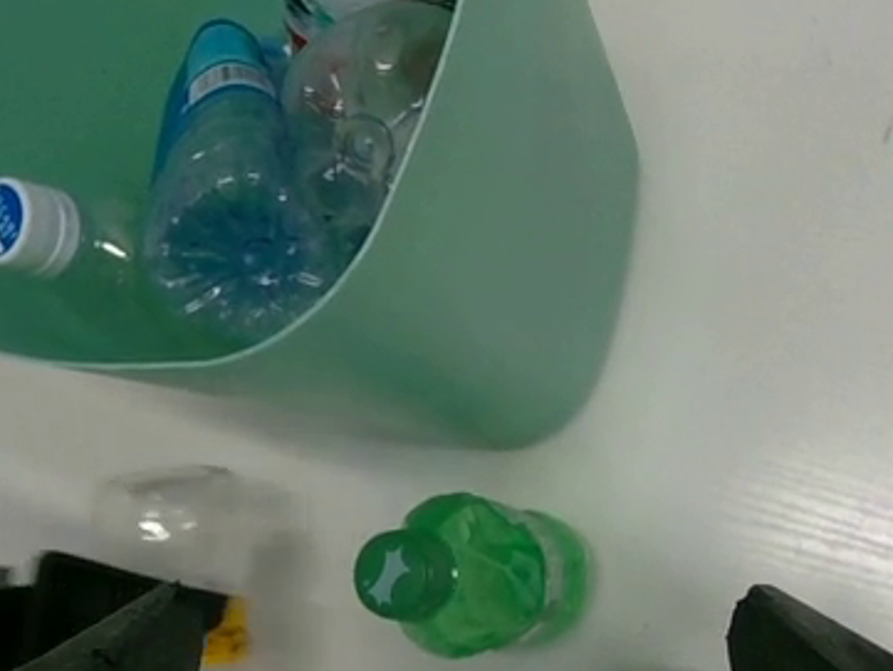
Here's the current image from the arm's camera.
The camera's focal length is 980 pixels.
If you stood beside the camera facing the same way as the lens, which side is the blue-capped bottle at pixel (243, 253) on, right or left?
left

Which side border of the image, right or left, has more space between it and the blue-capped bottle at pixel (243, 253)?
right

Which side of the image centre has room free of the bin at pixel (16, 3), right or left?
right

